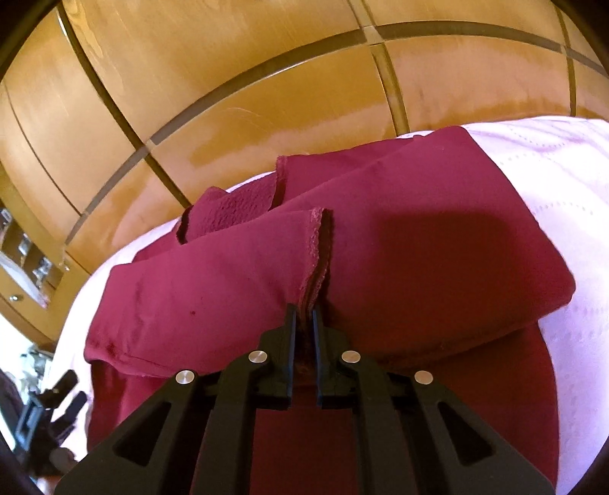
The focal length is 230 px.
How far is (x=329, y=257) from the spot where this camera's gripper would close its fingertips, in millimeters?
37

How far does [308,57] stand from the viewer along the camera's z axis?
0.214m

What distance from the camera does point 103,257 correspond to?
1.817 feet

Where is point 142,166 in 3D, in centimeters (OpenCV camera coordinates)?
(-29.8, -15.8, 33.5)

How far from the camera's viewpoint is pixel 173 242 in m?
0.236

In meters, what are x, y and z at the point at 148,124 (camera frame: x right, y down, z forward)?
(-0.252, -0.205, 0.275)

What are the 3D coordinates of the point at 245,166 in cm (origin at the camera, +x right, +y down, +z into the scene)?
(-9.3, -13.4, 34.2)

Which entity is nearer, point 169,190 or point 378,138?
point 378,138

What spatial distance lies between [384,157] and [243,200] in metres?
0.135

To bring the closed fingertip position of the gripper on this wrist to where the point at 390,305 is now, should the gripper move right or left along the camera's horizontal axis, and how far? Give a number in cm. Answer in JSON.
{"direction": "right", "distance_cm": 4.2}

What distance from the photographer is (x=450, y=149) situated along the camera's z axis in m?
0.146

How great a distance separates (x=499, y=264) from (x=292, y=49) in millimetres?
300

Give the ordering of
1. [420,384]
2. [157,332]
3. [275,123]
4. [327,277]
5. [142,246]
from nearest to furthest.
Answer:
[420,384] < [327,277] < [157,332] < [275,123] < [142,246]

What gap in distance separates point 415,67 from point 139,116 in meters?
0.406

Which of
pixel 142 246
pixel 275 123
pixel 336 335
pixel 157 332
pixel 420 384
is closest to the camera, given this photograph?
pixel 420 384

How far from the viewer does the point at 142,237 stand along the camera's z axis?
41.0 centimetres

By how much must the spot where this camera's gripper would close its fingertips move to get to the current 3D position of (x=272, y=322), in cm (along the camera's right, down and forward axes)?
(-2.0, 0.3, 0.0)

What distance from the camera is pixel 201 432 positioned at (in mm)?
54

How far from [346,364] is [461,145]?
180mm

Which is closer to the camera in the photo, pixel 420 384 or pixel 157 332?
pixel 420 384

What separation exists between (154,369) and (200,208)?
17.2 centimetres

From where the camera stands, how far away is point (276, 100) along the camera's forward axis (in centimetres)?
26.3

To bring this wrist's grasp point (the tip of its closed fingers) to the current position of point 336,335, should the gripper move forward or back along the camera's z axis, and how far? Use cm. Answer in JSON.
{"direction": "back", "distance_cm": 3.4}

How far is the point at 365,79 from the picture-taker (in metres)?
0.229

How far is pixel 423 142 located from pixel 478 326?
0.467 feet

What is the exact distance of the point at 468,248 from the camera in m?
0.113
